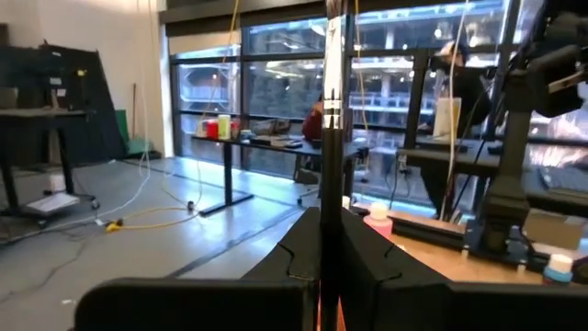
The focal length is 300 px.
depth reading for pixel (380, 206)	52 cm
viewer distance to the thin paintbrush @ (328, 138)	8 cm
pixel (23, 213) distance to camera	253 cm
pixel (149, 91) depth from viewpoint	484 cm
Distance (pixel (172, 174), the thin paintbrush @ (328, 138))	452 cm
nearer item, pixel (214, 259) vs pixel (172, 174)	pixel (214, 259)
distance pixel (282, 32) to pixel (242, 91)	101 cm
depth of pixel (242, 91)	434 cm
